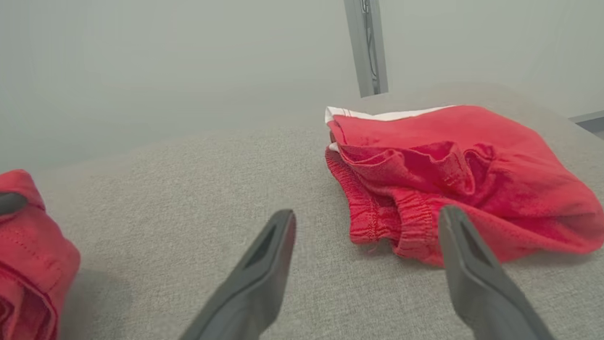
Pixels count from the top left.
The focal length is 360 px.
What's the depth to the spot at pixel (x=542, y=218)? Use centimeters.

About 19.6 cm

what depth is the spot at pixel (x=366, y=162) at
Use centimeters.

About 22.0 cm

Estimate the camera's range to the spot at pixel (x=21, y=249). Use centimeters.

About 20.0 cm

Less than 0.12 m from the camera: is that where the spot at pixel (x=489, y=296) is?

Yes

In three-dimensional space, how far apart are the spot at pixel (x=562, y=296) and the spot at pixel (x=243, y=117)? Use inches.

About 28.4 in

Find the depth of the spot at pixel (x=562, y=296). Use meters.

About 0.178 m

